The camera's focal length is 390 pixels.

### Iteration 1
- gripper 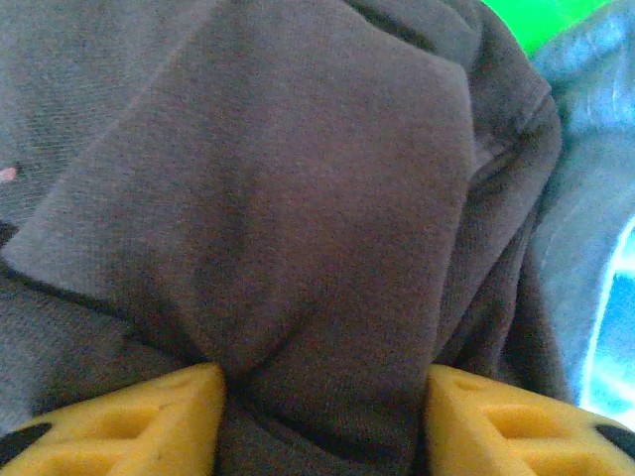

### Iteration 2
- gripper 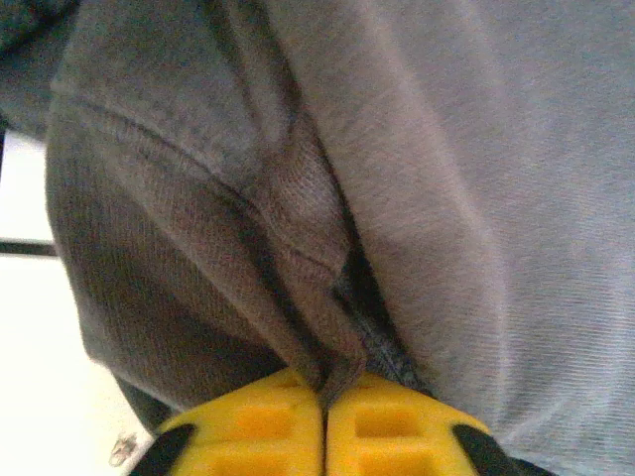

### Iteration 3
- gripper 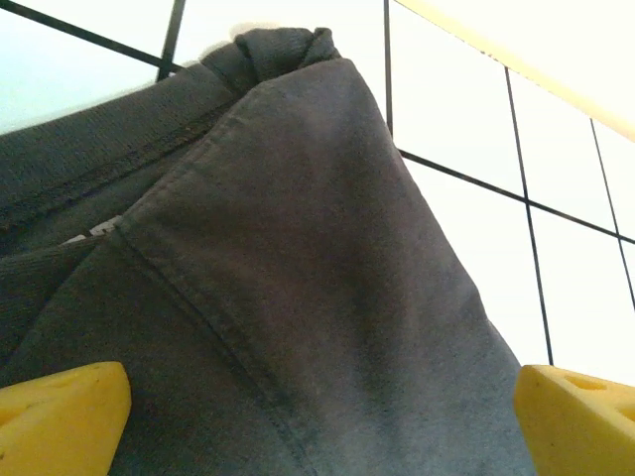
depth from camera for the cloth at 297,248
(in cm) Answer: 12.6 cm
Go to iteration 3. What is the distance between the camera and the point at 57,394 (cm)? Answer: 7.4 cm
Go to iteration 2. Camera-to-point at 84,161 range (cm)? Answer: 7.8 cm
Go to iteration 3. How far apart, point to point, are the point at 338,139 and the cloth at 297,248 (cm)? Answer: 4.3 cm
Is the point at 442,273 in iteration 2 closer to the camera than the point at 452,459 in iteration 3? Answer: Yes
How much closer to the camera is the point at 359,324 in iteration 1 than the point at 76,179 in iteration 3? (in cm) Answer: 2.9 cm
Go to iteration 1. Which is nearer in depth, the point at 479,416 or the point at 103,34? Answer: The point at 479,416
